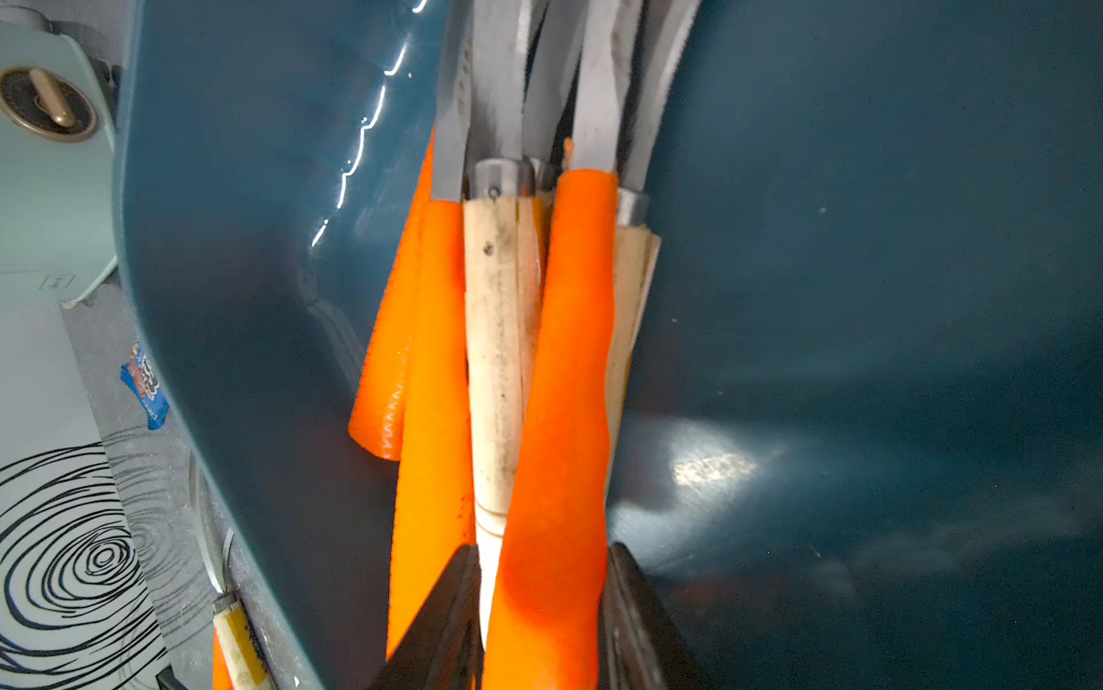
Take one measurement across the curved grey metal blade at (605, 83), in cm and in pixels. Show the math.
True span ≈ 1.1 cm
Edges: (579, 80), (628, 87)
Span in the image = sqrt((628 - 579)^2 + (87 - 80)^2) = 49 px
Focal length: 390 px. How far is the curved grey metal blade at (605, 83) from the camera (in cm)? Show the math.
Distance = focal length * true span / span in the image = 390 * 1.1 / 49 = 8.8 cm
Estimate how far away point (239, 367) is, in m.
0.16
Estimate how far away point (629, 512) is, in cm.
13.5
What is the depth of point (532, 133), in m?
0.11
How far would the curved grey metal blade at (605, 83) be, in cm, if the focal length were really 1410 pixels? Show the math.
Distance = focal length * true span / span in the image = 1410 * 1.1 / 49 = 31.7 cm
